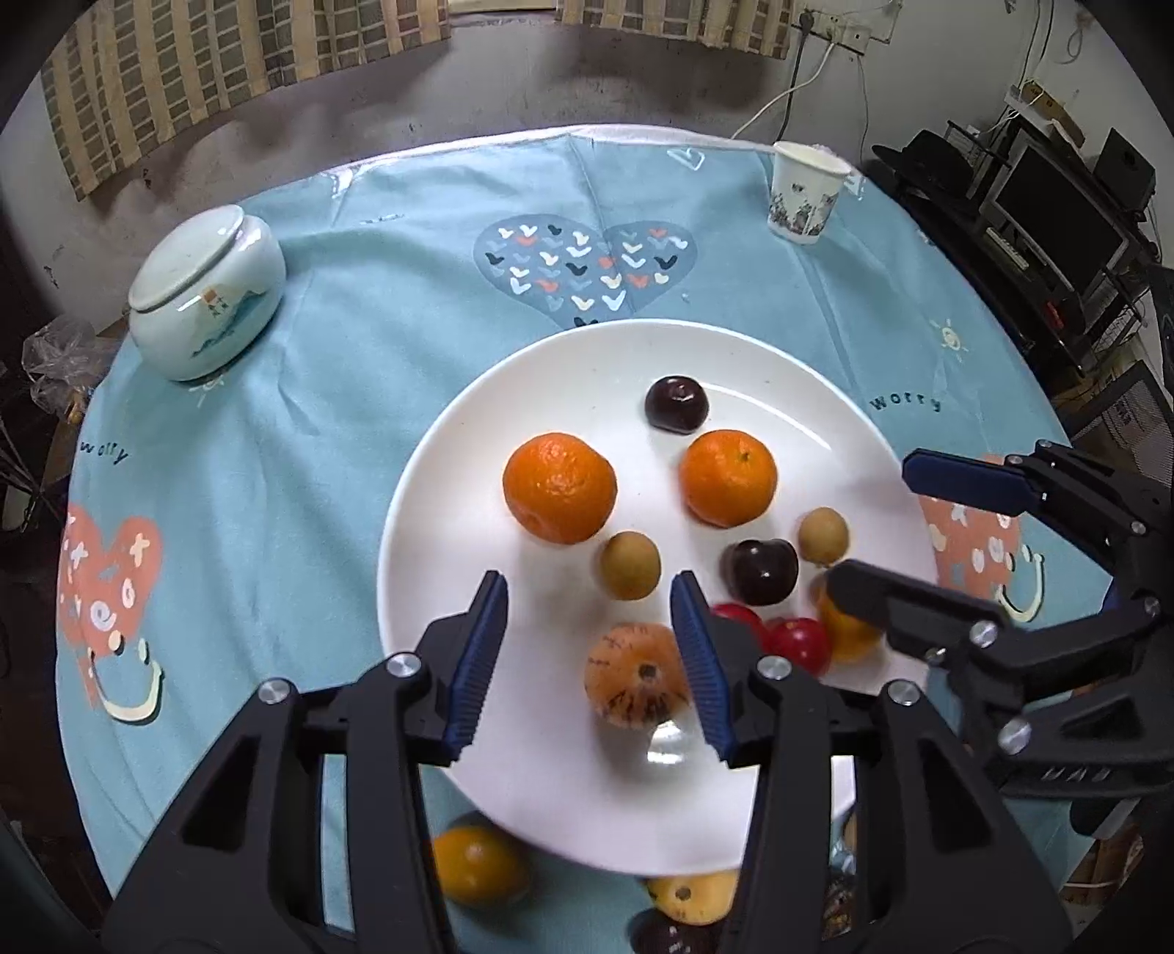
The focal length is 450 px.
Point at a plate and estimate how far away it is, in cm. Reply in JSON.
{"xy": [441, 478], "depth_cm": 18.8}
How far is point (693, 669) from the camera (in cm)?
9.5
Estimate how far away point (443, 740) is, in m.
0.06
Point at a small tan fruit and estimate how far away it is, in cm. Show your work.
Location: (629, 563)
Edges: (626, 530), (632, 600)
Span in pixels = sqrt((632 - 626)**2 + (600 - 530)**2) = 70 px
True span ~ 2.8 cm
Distance from the camera = focal length * true span / span in pixels = 450 * 2.8 / 70 = 18.0 cm
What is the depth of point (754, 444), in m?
0.19
